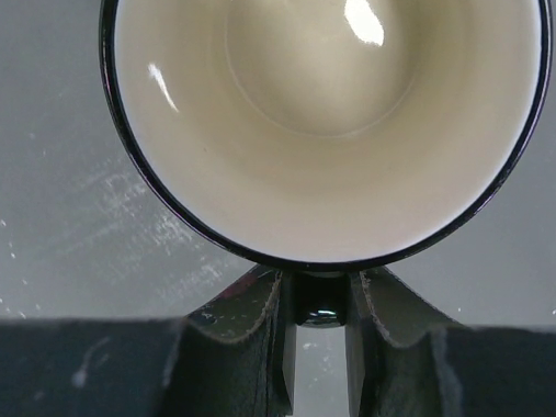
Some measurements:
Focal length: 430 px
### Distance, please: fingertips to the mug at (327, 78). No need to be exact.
roughly 2 inches

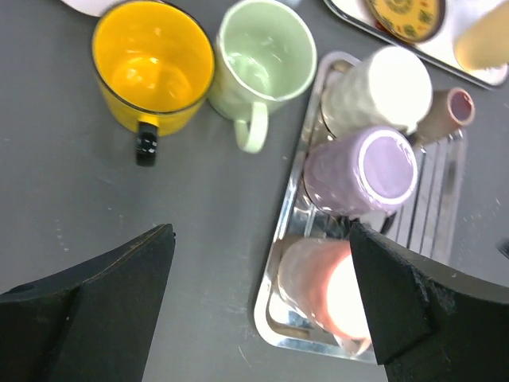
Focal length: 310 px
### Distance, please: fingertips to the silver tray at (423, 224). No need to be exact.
roughly 14 inches

